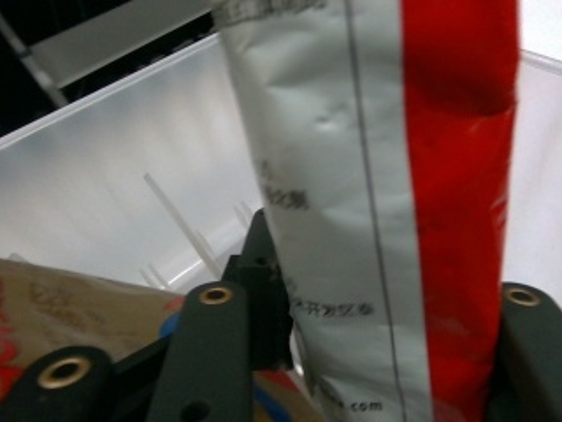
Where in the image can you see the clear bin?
(115, 176)

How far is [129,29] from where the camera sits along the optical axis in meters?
1.433

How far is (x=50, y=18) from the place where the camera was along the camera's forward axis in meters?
1.456

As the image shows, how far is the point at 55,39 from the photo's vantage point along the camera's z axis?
4.309 ft

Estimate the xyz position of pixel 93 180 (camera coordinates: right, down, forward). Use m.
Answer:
(-0.066, -0.011, 0.140)

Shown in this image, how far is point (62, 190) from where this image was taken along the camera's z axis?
0.135 m

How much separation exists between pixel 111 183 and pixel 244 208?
2.47 inches

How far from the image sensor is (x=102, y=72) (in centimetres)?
152.5

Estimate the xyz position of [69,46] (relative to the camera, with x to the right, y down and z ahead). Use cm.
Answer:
(-71.4, -55.7, 134.5)

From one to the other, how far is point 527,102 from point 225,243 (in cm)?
13.6

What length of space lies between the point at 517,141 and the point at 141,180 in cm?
13.2

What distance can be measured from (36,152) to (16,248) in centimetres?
3.5

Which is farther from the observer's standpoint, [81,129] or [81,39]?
[81,39]

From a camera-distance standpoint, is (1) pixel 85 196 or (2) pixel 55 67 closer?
(1) pixel 85 196

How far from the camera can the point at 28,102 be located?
1.366 meters

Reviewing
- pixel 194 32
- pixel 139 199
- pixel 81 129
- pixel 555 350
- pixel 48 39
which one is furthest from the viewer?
pixel 194 32

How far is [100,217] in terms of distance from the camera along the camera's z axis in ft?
0.487

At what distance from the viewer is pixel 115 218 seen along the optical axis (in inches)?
5.97
